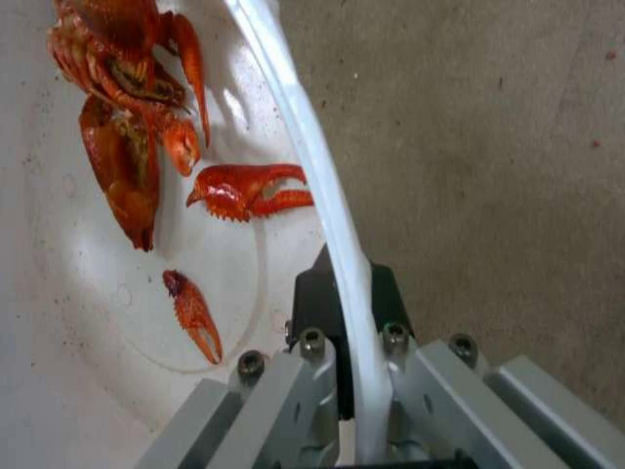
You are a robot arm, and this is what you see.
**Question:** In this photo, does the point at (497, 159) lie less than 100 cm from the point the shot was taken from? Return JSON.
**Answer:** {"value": true}

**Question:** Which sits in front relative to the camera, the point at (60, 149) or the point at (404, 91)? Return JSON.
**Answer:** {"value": "point at (60, 149)"}

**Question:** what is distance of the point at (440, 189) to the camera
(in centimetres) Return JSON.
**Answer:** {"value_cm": 68.5}

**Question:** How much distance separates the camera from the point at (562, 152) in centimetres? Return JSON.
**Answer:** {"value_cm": 61.7}

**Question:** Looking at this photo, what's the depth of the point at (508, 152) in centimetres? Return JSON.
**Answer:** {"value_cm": 63.9}

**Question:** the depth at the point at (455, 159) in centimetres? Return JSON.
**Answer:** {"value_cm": 66.6}

